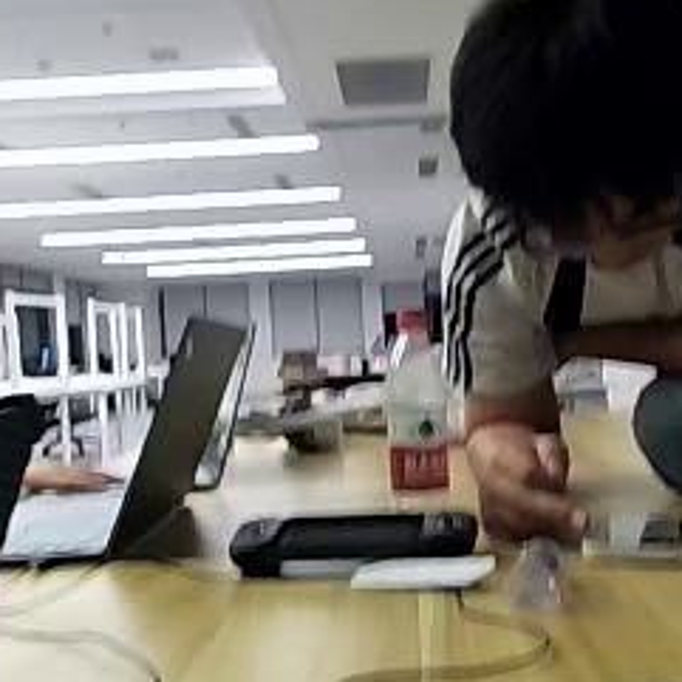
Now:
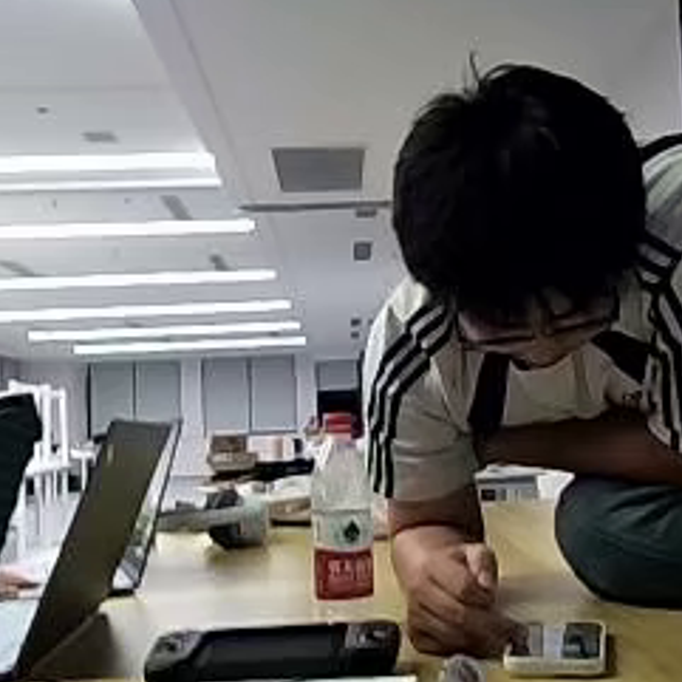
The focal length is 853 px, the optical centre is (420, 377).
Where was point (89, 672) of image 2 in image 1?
[177, 553]
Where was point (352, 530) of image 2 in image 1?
[427, 427]
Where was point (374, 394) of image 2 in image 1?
[450, 289]
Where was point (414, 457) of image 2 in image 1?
[492, 350]
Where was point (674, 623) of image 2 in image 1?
out of view
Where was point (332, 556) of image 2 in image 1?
[408, 452]
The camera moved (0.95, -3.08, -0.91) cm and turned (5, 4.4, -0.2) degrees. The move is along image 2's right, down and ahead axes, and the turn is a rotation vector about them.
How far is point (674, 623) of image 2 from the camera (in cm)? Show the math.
Match in image 1: out of view, so can't triangulate
Estimated depth ≈ 82.6 cm
